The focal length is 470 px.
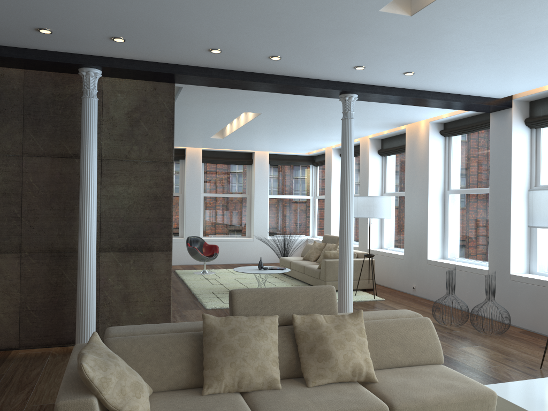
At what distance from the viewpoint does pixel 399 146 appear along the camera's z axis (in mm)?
9269

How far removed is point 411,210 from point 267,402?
6.34 metres

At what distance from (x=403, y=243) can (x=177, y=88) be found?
540cm

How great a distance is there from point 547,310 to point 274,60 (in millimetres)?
4400

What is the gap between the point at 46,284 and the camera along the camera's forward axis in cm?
498

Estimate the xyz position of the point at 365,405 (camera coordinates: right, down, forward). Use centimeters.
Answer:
(53, 116, 274)

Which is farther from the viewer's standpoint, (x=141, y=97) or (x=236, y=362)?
(x=141, y=97)

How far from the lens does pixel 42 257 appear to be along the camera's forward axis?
4969 mm

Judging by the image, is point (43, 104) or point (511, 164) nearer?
point (43, 104)

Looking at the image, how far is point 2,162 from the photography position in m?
4.86

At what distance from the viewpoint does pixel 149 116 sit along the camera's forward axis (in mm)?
5300

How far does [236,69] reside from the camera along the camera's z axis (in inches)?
201

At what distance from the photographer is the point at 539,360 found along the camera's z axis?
4822 millimetres

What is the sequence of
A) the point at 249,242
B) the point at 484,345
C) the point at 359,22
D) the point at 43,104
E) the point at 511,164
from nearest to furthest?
the point at 359,22
the point at 43,104
the point at 484,345
the point at 511,164
the point at 249,242

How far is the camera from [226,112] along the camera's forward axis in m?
7.48

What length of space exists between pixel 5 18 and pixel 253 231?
30.5ft

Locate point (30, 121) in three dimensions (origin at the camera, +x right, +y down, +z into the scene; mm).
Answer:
(-2529, -876, 4934)

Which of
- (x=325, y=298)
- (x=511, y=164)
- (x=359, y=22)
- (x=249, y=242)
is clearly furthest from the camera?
(x=249, y=242)

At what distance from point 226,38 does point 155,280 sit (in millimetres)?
2726

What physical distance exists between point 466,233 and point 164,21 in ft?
19.1

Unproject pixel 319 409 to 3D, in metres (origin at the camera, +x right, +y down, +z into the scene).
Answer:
(0.26, 1.15, 2.67)

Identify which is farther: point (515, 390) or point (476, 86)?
point (476, 86)

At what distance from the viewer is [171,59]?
4.82 m
